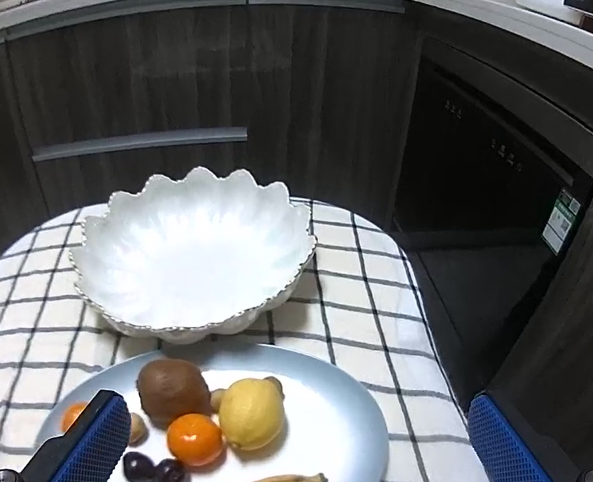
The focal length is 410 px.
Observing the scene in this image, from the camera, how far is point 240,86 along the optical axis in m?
0.916

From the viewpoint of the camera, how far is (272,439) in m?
0.328

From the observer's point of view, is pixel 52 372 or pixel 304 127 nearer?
pixel 52 372

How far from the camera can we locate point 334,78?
3.040 ft

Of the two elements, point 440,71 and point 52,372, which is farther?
point 440,71

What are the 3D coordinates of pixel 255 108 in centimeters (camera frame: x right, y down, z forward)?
(-9.8, -32.2, 95.3)

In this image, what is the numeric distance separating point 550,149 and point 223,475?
0.556m

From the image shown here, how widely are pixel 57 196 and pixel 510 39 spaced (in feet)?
3.699

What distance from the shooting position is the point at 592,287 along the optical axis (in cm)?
41.3

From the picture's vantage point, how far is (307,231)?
475 mm

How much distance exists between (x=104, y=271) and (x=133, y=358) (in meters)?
0.139

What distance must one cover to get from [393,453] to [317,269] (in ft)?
0.826

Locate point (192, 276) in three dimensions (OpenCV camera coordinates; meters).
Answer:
(-0.126, 0.042, 0.487)

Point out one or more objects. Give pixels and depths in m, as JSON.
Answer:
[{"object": "empty white scalloped bowl", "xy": [192, 253], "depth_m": 0.521}, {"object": "kiwi", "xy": [174, 391], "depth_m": 0.314}, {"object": "lemon", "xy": [252, 415], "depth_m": 0.295}, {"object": "pale blue plate", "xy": [344, 415], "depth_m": 0.343}]

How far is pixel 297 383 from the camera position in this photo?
37.1 centimetres

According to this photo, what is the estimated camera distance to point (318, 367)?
14.66 inches

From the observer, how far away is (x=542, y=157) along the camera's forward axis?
1.649 feet

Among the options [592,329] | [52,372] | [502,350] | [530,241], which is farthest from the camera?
[502,350]
